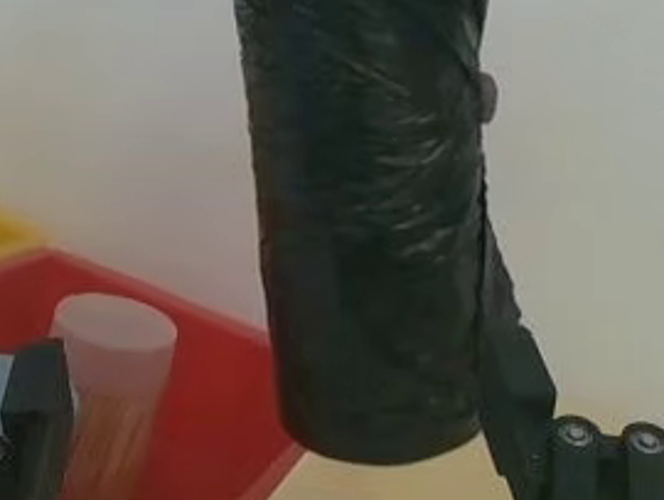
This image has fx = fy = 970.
[request] What's the camera's distance to the surface at x=234, y=124?
[reply] Estimated at 0.477 m.
[request] If I drew a straight line from the bag at x=382, y=55 to the surface at x=234, y=124, how long would it be?
[reply] They're about 0.314 m apart.
[request] Nearer to camera: the bag at x=382, y=55, or the surface at x=178, y=444?
[reply] The bag at x=382, y=55 is the nearer one.
[request] Identify the one closer to the camera: the surface at x=372, y=112 or the surface at x=564, y=328.
[reply] The surface at x=372, y=112 is the nearer one.
[request] Guess how far the surface at x=13, y=415 is from the lens.
[reply] Roughly 0.157 m from the viewpoint.
[request] Range to the surface at x=387, y=245?
[reply] It's roughly 0.182 m from the lens.
[request] Find the real distance, not the image one, between the surface at x=394, y=291 and the surface at x=387, y=245.
[reply] Roughly 0.010 m in a straight line.
